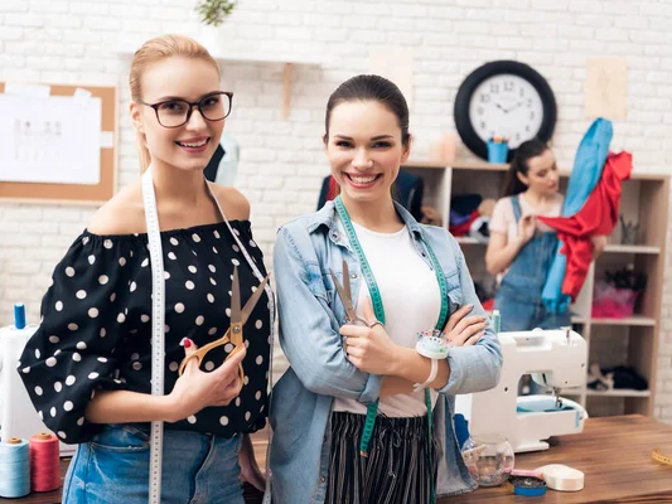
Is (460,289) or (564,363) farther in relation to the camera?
(564,363)

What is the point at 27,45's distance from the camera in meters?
5.00

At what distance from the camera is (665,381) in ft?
19.0

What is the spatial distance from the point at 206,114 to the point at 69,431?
62cm

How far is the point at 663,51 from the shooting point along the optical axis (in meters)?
5.65

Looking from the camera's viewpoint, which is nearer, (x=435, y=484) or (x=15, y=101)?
(x=435, y=484)

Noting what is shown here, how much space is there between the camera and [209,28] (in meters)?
4.97

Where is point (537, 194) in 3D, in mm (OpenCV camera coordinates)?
(1081, -307, 4513)

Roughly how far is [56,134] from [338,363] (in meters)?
3.85

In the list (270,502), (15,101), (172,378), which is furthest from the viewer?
(15,101)

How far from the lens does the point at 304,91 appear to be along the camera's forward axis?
529 cm

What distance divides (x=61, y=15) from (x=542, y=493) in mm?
4186

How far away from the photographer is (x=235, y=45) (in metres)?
5.16

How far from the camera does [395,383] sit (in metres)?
1.76

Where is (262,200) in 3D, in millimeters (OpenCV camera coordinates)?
(-459, -320, 5270)

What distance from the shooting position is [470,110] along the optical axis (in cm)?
539

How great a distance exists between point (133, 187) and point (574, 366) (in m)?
1.46

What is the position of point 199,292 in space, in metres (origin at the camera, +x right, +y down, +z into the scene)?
(-0.25, 0.07, 1.52)

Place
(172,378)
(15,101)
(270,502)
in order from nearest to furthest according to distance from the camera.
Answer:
(172,378)
(270,502)
(15,101)

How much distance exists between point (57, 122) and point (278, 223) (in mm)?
1460

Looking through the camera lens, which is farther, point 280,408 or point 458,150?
point 458,150

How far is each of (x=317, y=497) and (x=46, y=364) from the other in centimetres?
64

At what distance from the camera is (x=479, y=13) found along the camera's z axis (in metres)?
5.44
